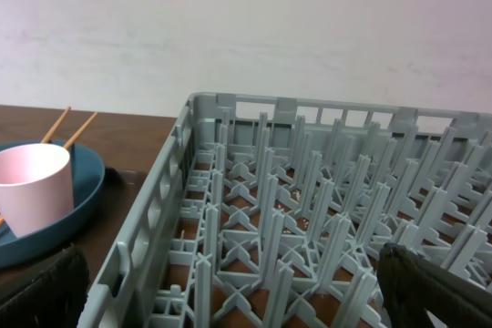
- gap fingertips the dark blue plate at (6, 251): 24 cm
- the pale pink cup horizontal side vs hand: left
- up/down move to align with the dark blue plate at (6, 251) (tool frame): 10 cm down
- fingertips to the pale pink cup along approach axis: 20 cm
